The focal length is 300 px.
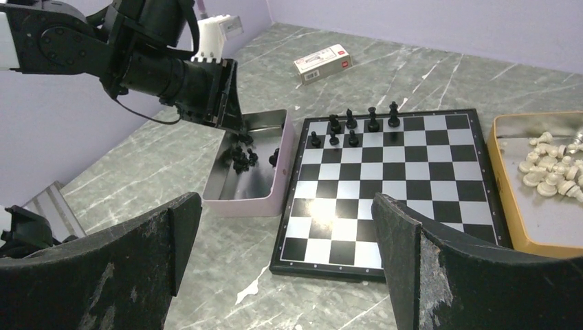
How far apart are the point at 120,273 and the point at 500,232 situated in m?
0.389

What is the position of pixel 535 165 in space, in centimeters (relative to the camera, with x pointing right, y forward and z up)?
(32.0, 39.5, -0.2)

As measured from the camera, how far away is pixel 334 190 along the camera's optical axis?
43.8 cm

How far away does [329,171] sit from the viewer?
46.1 centimetres

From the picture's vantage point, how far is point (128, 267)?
8.8cm

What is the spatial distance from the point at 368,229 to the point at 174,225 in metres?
0.307

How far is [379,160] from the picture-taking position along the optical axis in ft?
1.476

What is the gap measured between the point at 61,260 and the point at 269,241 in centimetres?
37.5

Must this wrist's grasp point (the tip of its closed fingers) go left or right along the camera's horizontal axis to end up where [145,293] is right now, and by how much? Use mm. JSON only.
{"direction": "left", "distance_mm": 44}

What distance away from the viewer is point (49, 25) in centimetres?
26.3

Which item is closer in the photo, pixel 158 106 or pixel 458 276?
pixel 458 276

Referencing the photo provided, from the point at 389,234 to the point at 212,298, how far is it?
349mm

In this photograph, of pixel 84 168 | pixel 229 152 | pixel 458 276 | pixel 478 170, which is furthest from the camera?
pixel 84 168

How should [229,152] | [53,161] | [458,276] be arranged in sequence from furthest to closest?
[53,161] → [229,152] → [458,276]

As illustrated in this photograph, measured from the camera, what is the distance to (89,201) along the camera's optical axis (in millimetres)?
587

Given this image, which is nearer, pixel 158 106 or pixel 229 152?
pixel 229 152

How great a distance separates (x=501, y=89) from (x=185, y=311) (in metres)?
0.599

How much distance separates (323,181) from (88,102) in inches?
21.40

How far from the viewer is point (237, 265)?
419 mm

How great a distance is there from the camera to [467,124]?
452 millimetres

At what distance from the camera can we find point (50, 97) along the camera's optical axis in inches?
22.95

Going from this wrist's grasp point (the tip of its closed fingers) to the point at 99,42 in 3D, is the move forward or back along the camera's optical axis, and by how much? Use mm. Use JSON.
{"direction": "forward", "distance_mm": 140}

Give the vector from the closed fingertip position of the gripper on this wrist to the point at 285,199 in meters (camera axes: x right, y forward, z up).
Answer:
(-0.011, 0.303, -0.035)

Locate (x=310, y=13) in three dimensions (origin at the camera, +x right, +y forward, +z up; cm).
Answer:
(3.6, 78.8, 39.8)

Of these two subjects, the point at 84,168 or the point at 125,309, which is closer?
the point at 125,309

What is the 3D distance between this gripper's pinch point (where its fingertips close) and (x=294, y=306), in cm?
26.6

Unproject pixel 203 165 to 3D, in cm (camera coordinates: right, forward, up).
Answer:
(-17.7, 56.8, -0.3)
